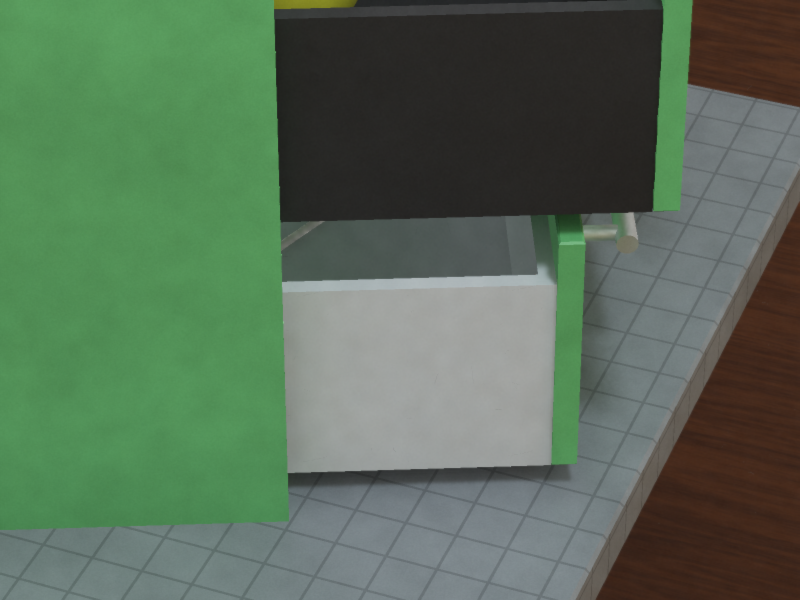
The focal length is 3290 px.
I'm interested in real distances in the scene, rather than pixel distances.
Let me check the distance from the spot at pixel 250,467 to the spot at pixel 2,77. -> approx. 0.24 metres
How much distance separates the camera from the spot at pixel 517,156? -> approx. 1.45 metres
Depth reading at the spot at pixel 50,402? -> approx. 1.50 metres
